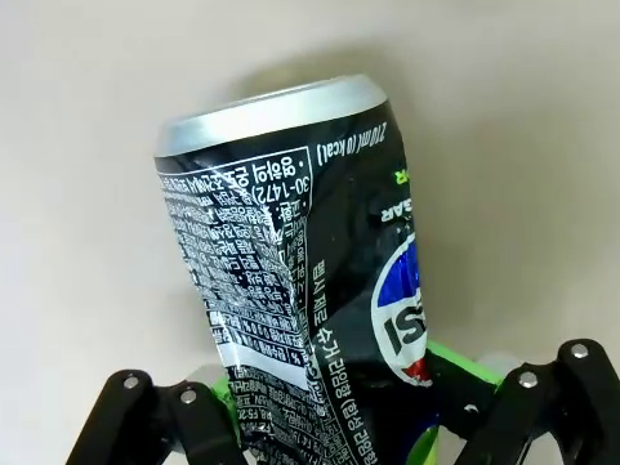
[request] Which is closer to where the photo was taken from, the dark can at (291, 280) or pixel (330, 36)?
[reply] dark can at (291, 280)
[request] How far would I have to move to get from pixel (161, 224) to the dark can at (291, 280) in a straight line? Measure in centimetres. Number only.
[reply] 7.0
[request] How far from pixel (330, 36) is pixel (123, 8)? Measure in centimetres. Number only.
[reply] 6.4
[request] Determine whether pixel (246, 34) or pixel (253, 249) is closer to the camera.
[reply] pixel (253, 249)
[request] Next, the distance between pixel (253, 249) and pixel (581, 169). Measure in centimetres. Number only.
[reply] 9.6
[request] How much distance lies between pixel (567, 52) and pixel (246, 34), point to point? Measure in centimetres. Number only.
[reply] 8.9
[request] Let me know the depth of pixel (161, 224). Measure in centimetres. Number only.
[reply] 14.9
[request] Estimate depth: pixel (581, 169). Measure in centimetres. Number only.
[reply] 12.0
